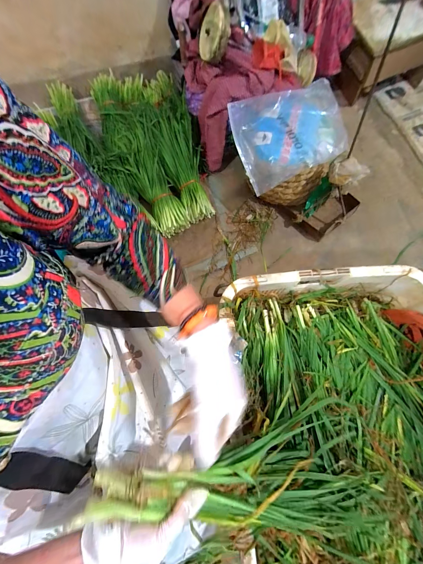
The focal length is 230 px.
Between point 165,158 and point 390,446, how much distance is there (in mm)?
1140

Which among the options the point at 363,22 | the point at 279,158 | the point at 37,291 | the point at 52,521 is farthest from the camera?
the point at 363,22

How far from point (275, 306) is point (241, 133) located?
66.5 centimetres

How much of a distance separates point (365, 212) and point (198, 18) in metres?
0.96

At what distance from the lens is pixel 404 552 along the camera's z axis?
45.7 centimetres

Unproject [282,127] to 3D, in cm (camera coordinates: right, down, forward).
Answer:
(25.3, -55.1, 83.4)

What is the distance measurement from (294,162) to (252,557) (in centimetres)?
97.6

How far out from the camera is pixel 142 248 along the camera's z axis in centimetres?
26.5

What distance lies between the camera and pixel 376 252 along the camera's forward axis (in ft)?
3.12

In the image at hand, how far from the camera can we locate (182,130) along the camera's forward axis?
97.5cm

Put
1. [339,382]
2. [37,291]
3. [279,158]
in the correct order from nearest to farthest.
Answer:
[37,291], [339,382], [279,158]

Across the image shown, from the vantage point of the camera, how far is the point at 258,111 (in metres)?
0.85

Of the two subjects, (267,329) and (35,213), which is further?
(267,329)

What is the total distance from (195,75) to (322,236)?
0.82m

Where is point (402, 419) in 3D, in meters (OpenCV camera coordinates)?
(0.416, 0.300, 0.509)

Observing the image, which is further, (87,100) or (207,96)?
(87,100)

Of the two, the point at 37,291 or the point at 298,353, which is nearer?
the point at 37,291

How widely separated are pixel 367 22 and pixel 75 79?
4.364 feet

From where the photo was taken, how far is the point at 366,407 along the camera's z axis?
0.51 metres

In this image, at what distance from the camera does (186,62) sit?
927 mm

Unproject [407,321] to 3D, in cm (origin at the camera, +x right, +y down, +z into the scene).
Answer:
(45.4, 9.1, 54.3)

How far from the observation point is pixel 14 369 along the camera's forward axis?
14.6cm

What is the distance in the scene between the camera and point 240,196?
1.04 m
